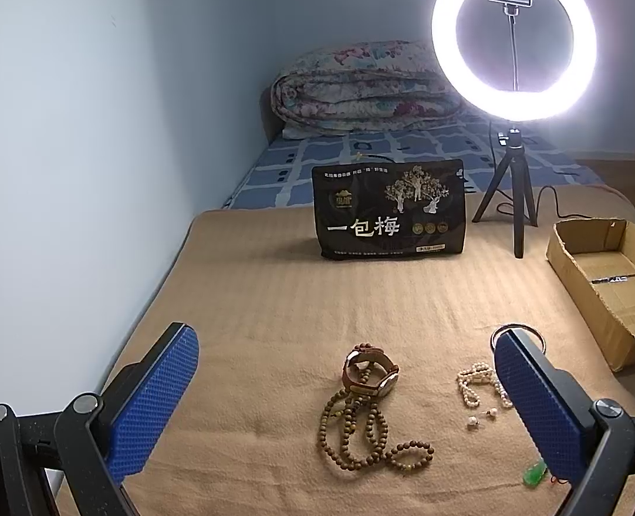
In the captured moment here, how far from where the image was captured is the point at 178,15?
59.2cm

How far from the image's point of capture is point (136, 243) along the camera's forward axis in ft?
1.73

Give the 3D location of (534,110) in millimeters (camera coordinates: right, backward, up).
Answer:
(327, -441, 218)

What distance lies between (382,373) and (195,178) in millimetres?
568

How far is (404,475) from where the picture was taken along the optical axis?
28.1cm

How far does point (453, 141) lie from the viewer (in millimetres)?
1080

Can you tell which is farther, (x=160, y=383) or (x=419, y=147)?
(x=419, y=147)

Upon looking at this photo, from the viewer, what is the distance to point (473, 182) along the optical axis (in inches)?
31.55

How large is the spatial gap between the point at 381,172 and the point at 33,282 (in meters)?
0.49

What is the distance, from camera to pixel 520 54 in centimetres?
40.6

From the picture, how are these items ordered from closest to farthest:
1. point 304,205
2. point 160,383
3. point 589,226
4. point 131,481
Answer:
point 160,383, point 131,481, point 589,226, point 304,205

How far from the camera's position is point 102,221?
1.457 feet

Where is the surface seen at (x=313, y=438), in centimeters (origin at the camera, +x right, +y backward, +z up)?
(-0.6, -32.9, -18.0)

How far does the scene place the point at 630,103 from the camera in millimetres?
1392

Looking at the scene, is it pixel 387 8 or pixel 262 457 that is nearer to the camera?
pixel 262 457

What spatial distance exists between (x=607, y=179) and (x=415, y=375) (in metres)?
1.83

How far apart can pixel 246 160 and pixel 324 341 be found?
768mm

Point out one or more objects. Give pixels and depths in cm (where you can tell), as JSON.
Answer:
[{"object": "watch", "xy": [370, 373], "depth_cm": 38.9}, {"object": "pearl strand", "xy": [466, 390]}, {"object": "tan blanket", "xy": [283, 314], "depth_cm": 48.8}, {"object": "black snack bag", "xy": [392, 214], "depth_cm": 54.5}, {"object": "folded quilt", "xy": [365, 91], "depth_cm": 116.0}, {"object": "brown bead necklace", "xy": [365, 434]}]
